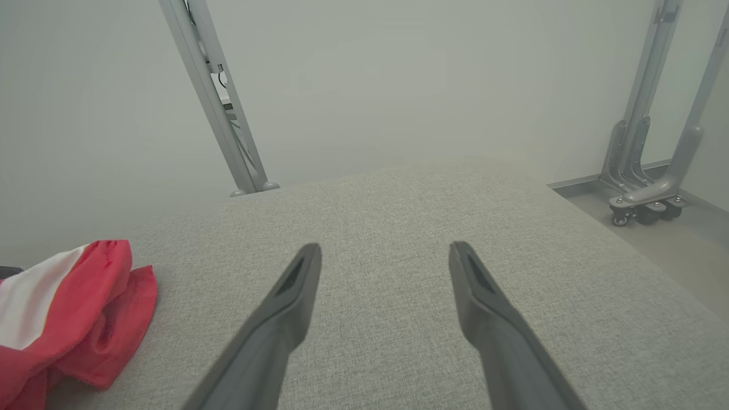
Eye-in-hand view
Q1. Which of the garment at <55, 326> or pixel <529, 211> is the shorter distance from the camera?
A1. Closer: the garment at <55, 326>

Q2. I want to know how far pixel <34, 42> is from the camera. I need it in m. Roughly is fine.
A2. Looks like 0.56 m.

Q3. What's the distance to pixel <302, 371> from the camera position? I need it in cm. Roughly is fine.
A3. Pixel <302, 371> sits about 19 cm away.

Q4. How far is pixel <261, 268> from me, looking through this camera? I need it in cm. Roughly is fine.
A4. Pixel <261, 268> sits about 28 cm away.

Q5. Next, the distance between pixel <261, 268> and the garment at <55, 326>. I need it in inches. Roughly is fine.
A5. About 5 in, straight-line.

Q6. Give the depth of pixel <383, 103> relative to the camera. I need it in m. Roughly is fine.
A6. 0.70 m or so.

